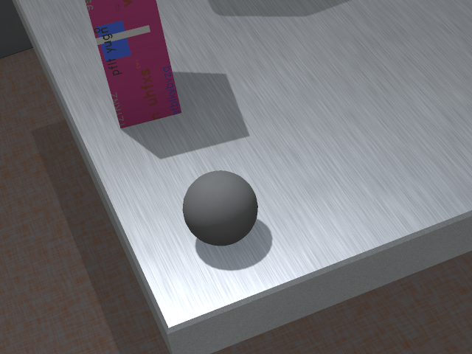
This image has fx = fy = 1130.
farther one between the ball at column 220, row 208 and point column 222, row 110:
point column 222, row 110
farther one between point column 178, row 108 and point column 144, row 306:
point column 144, row 306
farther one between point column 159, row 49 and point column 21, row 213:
point column 21, row 213
